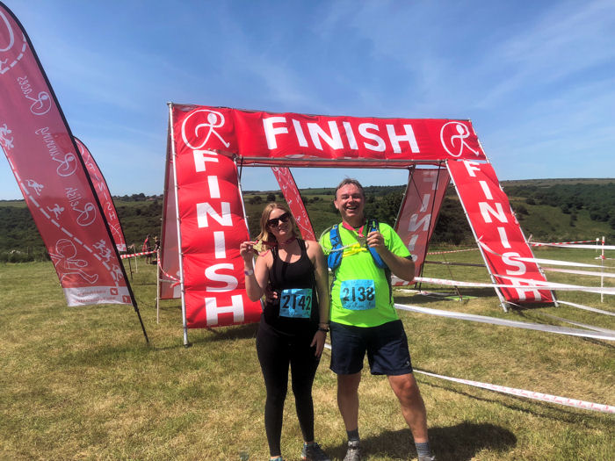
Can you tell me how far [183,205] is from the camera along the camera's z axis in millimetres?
5867

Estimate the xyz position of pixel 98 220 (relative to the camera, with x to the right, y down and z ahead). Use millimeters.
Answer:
(-2794, -129, 4801)

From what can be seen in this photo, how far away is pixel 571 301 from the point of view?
7988mm

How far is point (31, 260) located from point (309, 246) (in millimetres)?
24936

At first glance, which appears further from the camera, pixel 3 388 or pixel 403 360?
pixel 3 388

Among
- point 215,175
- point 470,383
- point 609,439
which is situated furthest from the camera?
point 215,175

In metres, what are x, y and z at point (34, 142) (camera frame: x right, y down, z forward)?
(-3.36, -1.08, 4.41)

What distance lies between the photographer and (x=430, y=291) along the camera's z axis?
9.23 m

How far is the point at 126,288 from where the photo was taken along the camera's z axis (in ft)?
16.6

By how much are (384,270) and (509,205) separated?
21.4ft

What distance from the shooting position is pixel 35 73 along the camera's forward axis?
4.41 meters

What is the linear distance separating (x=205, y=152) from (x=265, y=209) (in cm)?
414

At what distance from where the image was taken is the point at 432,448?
2863 mm

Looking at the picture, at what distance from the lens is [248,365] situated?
4789 millimetres

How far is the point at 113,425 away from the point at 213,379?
1175mm

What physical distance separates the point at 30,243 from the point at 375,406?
5376 cm

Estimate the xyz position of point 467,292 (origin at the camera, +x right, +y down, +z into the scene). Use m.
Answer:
(4.28, 1.67, 9.57)

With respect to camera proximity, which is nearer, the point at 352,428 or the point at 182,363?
the point at 352,428

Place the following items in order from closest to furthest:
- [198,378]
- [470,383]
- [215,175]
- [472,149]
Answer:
[470,383], [198,378], [215,175], [472,149]

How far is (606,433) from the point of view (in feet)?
9.66

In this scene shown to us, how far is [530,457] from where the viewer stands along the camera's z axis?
8.91 ft

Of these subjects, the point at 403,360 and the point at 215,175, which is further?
the point at 215,175

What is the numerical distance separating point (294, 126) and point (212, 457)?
5.95 m
